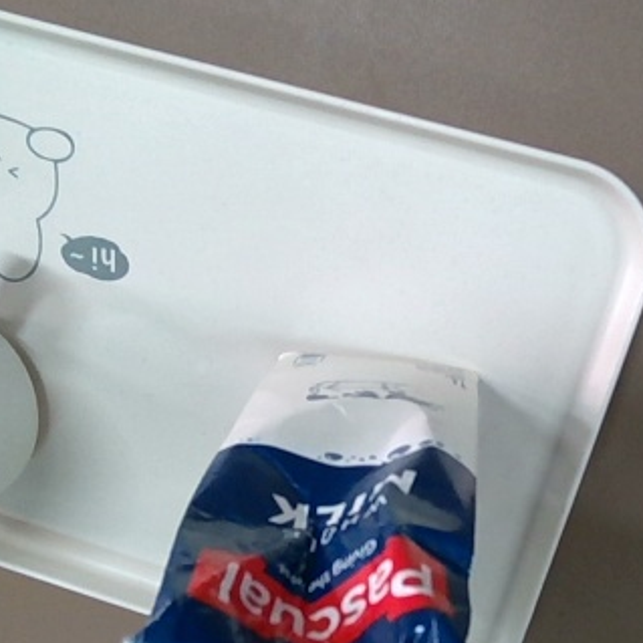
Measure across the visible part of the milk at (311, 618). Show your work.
Physical size ≈ 5.1 cm
Edge pixels: (150, 618), (468, 618)
Size in pixels = 468 - 150 = 318 px
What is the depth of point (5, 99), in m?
0.292
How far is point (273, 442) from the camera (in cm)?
17.3
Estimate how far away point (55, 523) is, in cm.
34.2
